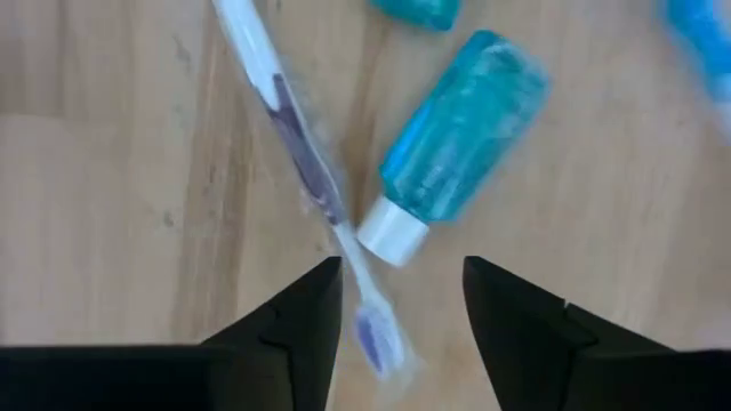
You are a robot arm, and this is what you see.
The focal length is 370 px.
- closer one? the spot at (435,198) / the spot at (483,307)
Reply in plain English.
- The spot at (483,307) is in front.
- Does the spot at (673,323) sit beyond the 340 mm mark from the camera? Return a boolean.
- false
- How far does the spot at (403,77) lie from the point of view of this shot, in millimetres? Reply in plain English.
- 150 mm from the camera.
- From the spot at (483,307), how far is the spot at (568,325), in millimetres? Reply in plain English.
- That's roughly 29 mm.
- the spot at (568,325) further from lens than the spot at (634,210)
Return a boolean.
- false
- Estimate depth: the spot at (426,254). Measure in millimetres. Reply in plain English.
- I'd say 164 mm.
